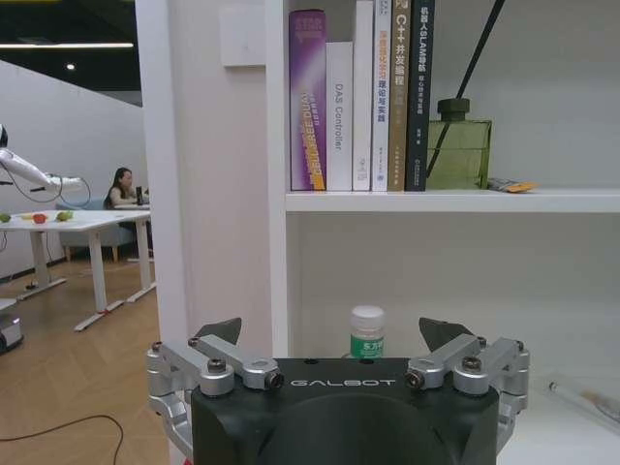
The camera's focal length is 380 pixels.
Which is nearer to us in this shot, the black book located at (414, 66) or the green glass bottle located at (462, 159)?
The black book is in front.

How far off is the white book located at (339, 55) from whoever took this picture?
The camera is 43.1 centimetres from the white book located at (339, 55).

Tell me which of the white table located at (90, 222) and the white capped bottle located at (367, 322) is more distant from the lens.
That would be the white table.

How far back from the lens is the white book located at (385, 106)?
Its depth is about 43.4 centimetres.

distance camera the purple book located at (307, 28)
Around 42.8 centimetres.

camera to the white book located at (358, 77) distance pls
About 43.0 centimetres.

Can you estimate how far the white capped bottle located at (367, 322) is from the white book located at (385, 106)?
About 25.0 centimetres apart.

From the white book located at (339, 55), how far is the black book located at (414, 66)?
About 8.5 centimetres.

